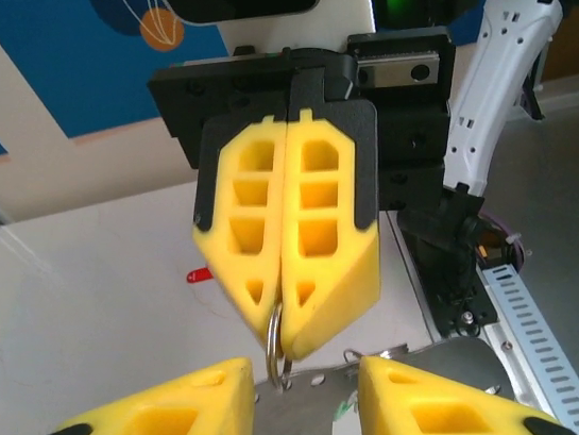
The z-distance from the camera to the spot at pixel (273, 208) is 0.11 metres.
The scene depth at the spot at pixel (100, 20) is 0.60 metres.
From the lens, the spot at pixel (450, 397) is about 0.07 metres away.
The spot at pixel (505, 203) sits 0.59 metres from the camera.
In the depth comparison of the spot at pixel (87, 199) and the spot at pixel (14, 105), the closer one is the spot at pixel (14, 105).
